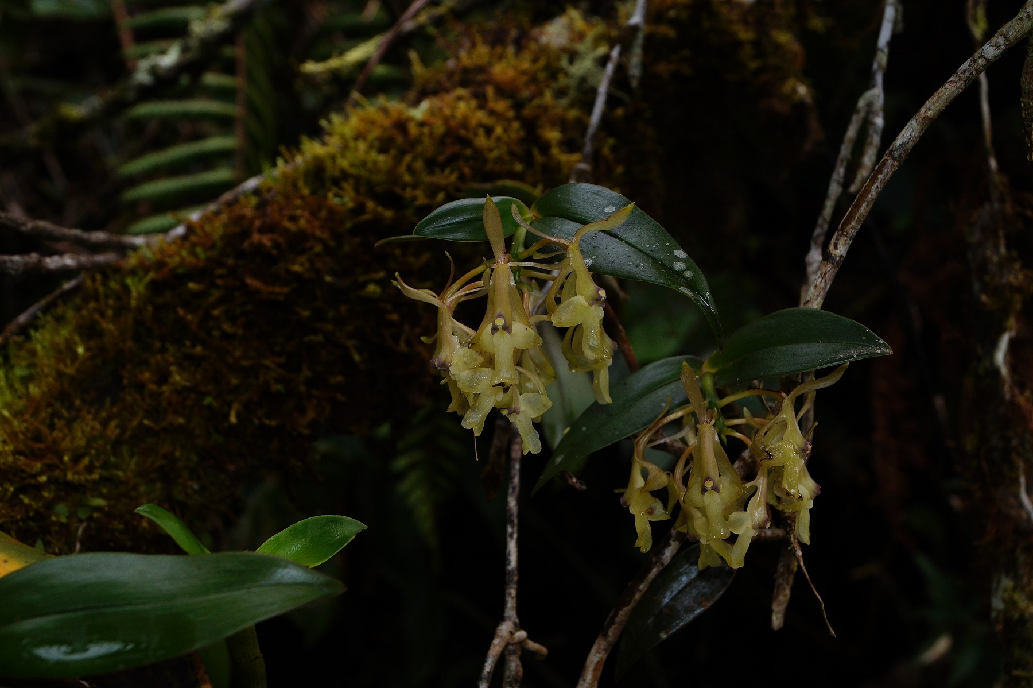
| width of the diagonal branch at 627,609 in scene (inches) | 0.2 |
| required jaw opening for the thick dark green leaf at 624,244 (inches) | 0.9 |
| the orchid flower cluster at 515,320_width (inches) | 2.7 |
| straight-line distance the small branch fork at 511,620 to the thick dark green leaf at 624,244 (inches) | 5.0 |
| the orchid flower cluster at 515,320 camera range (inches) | 9.2 |
